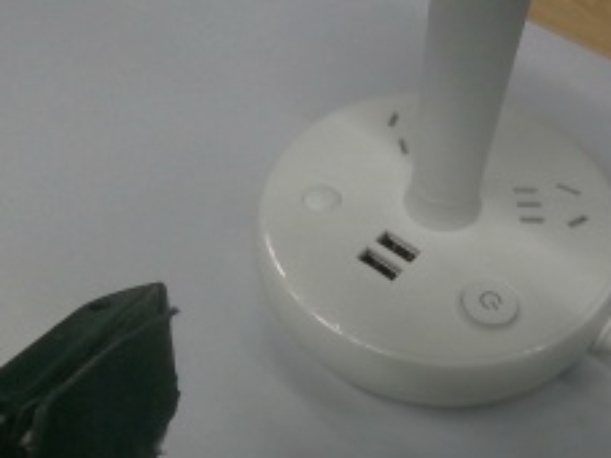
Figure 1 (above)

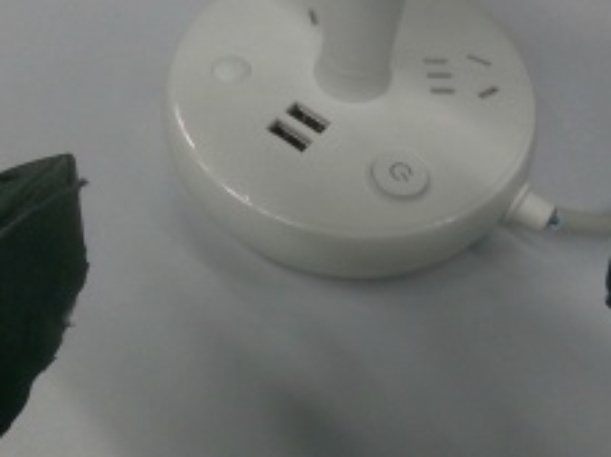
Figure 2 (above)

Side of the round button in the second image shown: right.
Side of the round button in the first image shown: right.
